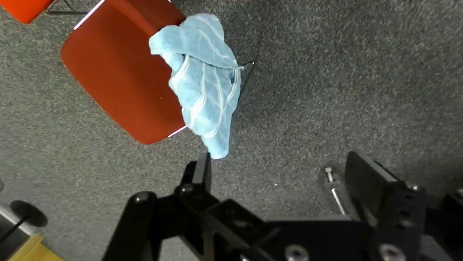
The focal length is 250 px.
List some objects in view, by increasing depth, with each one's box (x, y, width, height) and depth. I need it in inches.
1. red chair: [61, 0, 125, 144]; 30.1 in
2. metal bolt: [325, 167, 9, 16]; 52.6 in
3. black round object: [10, 200, 38, 27]; 86.7 in

